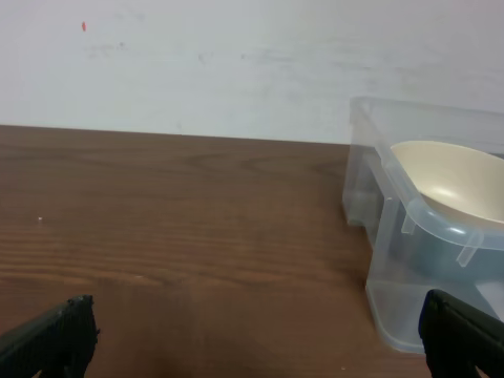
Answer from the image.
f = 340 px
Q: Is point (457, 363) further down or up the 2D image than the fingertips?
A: Down
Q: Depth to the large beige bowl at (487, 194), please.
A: 389 millimeters
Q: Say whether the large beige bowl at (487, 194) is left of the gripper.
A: No
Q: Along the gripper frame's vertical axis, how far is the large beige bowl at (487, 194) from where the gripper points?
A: Down: 105 millimeters
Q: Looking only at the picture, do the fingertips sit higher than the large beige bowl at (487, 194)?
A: No
